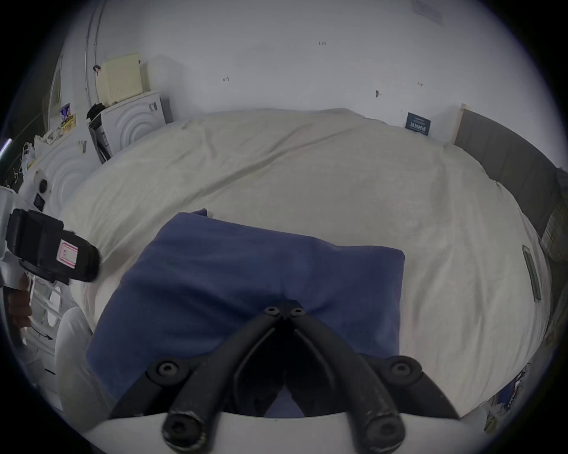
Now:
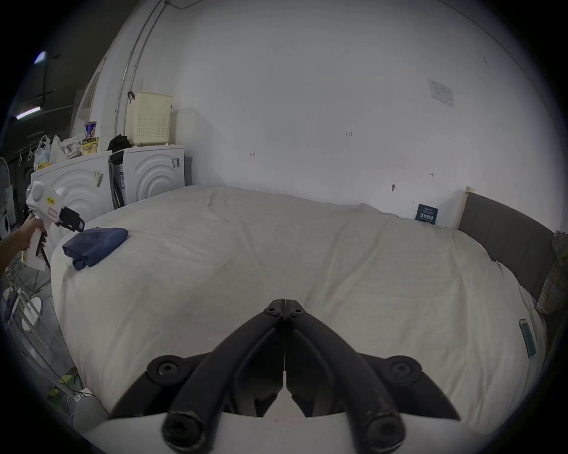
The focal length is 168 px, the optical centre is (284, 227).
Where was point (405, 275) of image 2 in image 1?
[369, 151]
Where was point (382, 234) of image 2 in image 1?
[356, 126]
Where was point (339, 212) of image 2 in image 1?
[313, 113]
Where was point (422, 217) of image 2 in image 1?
[412, 126]
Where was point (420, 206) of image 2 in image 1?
[409, 115]
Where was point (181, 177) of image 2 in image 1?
[160, 118]
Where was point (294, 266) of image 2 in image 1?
[242, 144]
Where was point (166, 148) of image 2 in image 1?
[141, 97]
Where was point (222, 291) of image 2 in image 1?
[173, 171]
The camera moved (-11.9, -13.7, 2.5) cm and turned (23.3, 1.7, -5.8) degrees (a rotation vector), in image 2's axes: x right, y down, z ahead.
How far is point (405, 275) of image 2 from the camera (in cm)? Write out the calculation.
In image 1: (369, 151)
Lens distortion: too large to triangulate
Depth ~ 35.3 cm
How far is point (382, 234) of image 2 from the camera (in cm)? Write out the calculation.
In image 1: (356, 126)
Lens distortion: too large to triangulate
Depth ~ 59.0 cm
